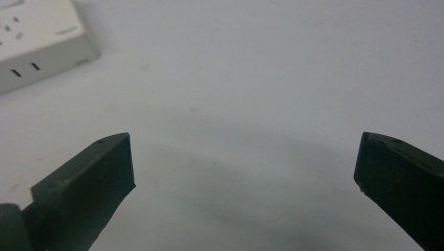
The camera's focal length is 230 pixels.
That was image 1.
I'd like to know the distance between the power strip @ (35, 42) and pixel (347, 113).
Around 9 in, point to point.

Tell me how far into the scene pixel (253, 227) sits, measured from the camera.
Close to 5 in.

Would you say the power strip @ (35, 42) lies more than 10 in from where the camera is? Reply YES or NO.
NO

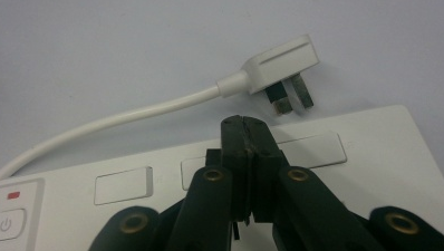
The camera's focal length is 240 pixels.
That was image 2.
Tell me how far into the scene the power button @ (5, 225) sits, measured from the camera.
I'd say 5 in.

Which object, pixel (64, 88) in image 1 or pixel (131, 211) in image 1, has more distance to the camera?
pixel (64, 88) in image 1

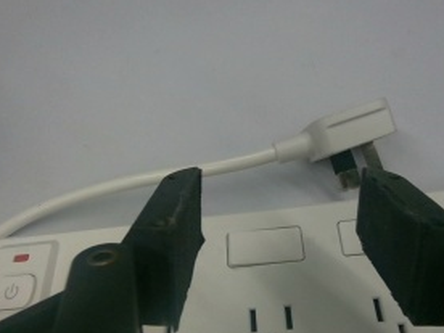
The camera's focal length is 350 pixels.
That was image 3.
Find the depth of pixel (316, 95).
Depth: 8 in.

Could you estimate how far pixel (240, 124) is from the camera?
Approximately 8 in.

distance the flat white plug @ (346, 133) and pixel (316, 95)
My estimate is 2 in.

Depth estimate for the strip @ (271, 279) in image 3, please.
The depth is 5 in.

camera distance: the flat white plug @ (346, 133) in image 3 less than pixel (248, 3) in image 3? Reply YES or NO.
YES

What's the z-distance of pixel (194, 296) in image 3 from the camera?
The depth is 5 in.

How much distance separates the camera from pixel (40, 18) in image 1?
It's roughly 7 in from the lens.

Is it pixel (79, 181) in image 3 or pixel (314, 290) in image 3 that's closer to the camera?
Going with pixel (314, 290) in image 3.

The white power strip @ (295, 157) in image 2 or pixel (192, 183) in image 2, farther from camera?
Farther: the white power strip @ (295, 157) in image 2

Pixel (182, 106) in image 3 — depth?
8 in or so.

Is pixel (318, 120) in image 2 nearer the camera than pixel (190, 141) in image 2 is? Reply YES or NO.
YES

